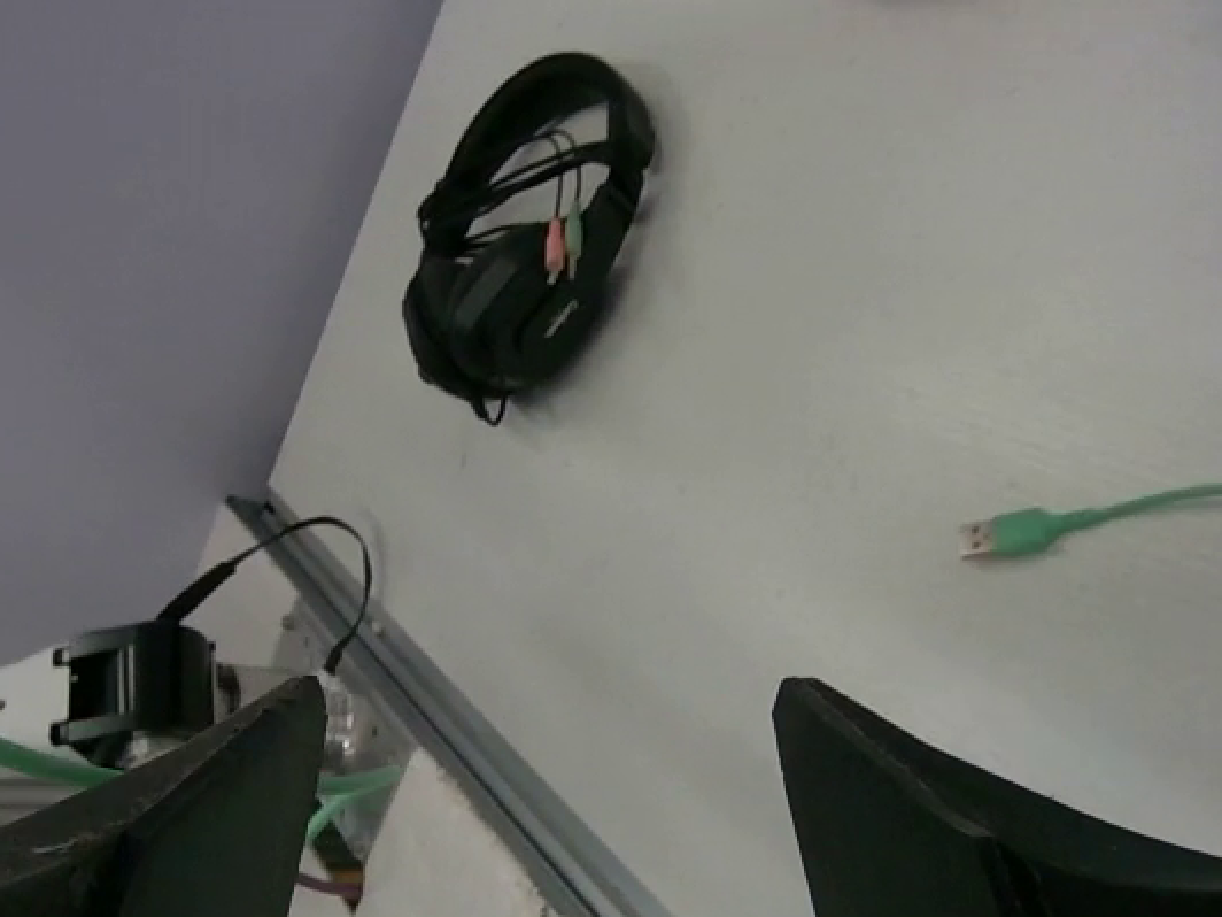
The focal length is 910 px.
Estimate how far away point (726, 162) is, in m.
0.44
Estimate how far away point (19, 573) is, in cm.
73.6
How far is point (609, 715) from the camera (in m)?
0.43
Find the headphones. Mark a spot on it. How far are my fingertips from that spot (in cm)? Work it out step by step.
Where the fingertips would meet: at (546, 695), depth ≈ 14.9 cm
Headphones: at (504, 304), depth ≈ 44.8 cm
Ahead = object depth - fingertip depth = 44.8 - 14.9 = 29.9 cm
Right of the fingertips ≈ -2.5 cm
Down from the fingertips ≈ -14.7 cm
Straight-line distance = √(ahead² + right² + down²) = √(29.9² + (-2.5)² + (-14.7)²) = 33.4 cm
